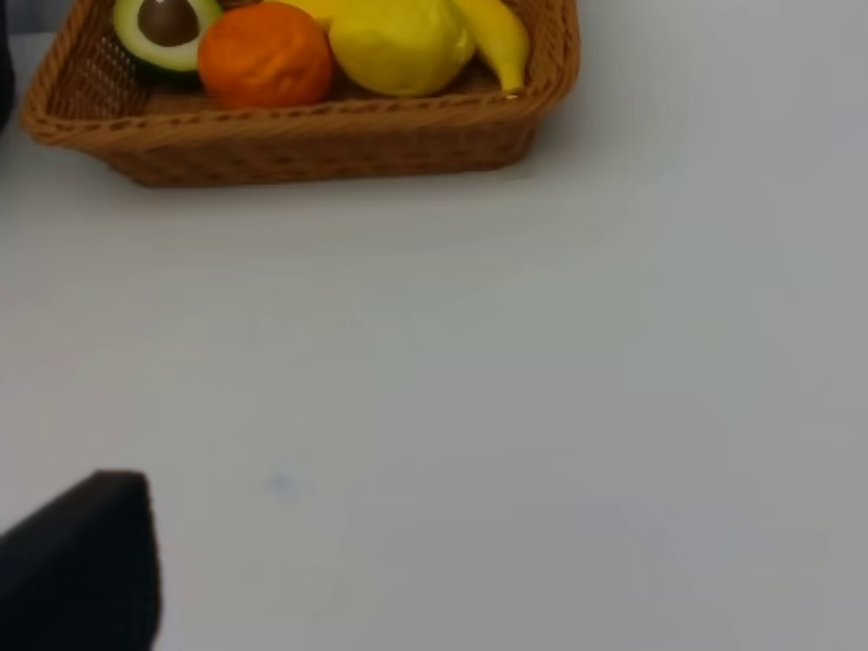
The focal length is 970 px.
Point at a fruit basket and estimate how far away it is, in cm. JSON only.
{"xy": [164, 133], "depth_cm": 49.8}
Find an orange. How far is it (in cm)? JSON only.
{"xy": [264, 55], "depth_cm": 53.8}
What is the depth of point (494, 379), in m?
0.457
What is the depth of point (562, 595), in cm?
38.4
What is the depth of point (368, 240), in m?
0.527
